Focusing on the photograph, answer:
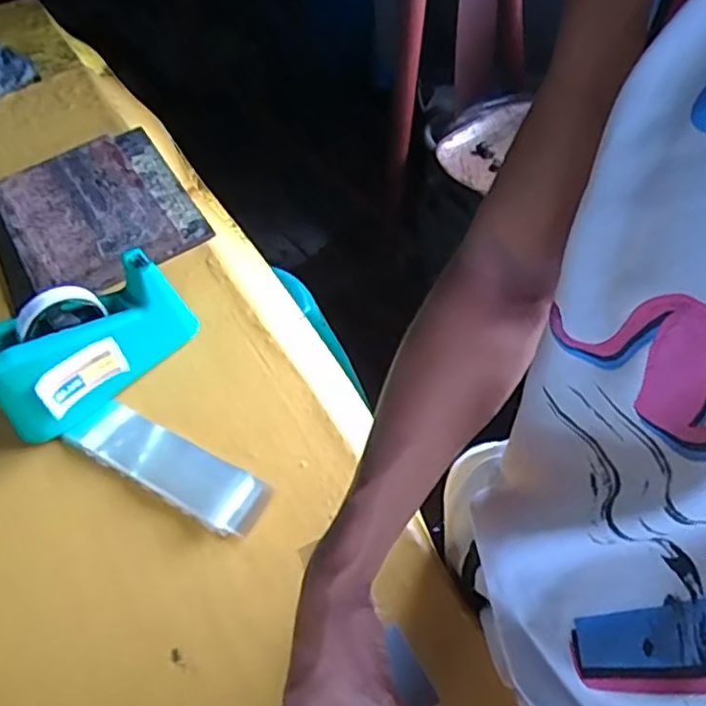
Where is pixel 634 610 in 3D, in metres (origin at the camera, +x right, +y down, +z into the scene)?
(0.124, 0.112, 0.289)

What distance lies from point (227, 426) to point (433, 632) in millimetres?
274

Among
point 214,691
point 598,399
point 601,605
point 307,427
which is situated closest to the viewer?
point 598,399

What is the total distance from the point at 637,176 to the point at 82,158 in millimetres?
875

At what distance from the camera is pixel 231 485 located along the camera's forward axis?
2.029 ft

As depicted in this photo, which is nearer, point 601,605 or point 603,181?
point 603,181

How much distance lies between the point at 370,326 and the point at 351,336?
6.4 cm

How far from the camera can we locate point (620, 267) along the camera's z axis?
23.0 centimetres

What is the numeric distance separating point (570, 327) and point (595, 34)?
11.8 cm

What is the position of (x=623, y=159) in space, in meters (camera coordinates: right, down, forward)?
(0.095, -0.067, 0.216)

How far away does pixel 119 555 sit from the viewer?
23.24 inches

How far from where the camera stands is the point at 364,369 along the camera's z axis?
1.854 metres

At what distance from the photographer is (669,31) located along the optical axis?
0.190 meters

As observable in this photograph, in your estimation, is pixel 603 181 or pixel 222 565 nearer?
pixel 603 181

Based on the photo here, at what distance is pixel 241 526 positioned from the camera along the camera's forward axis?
0.601m

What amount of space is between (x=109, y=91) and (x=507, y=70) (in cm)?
83.6

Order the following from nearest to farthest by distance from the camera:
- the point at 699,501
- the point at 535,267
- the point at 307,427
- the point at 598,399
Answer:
the point at 699,501, the point at 598,399, the point at 535,267, the point at 307,427

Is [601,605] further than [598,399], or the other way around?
[601,605]

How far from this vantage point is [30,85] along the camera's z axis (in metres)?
1.092

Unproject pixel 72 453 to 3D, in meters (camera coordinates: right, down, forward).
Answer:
(-0.277, 0.098, 0.670)

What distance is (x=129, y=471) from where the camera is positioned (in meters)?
0.638

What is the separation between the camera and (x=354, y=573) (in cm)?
41.7

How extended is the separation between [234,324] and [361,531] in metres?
0.388
